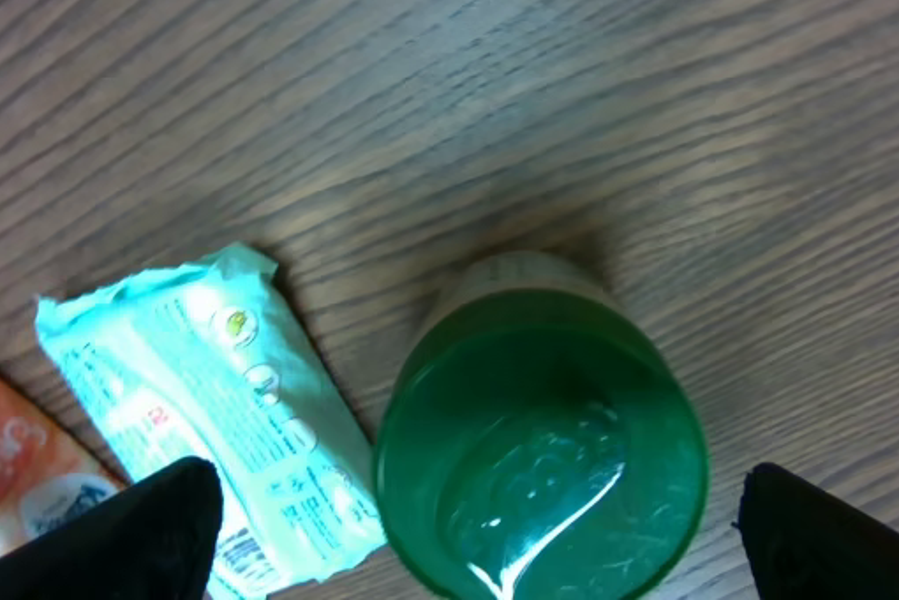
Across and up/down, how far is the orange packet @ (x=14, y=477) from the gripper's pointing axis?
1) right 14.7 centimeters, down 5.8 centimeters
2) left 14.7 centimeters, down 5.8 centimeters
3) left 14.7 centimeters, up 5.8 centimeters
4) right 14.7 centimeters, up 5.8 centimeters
2) left 14.7 centimeters, down 5.8 centimeters
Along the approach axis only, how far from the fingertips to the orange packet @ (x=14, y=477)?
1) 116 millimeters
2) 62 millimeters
2) 62 millimeters
